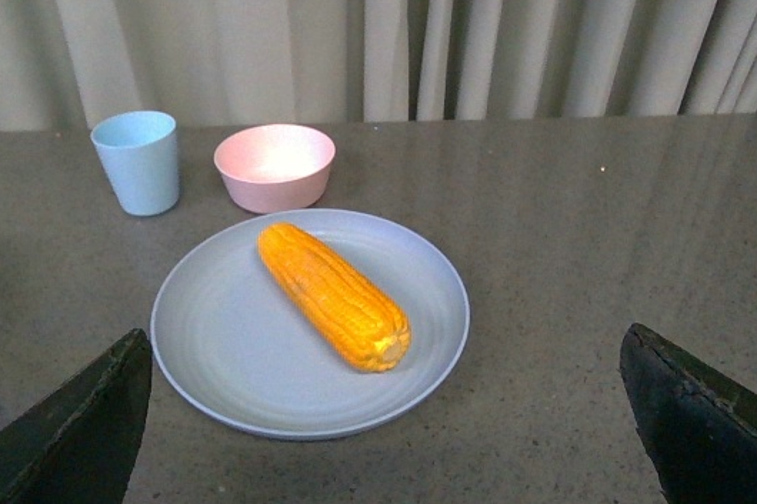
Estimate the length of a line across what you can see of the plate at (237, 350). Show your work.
Physical span ≈ 21.8 cm
Edges: (152, 324), (469, 324)
Apparent span = 469 - 152 = 317 px
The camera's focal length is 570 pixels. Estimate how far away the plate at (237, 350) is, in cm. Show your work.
Depth = focal length * physical span / apparent span = 570 * 21.8 / 317 = 39.2 cm
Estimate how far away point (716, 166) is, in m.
0.63
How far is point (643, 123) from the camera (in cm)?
72.9
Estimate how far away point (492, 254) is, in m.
0.50
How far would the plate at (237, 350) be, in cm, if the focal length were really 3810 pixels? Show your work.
Depth = focal length * physical span / apparent span = 3810 * 21.8 / 317 = 262.0 cm
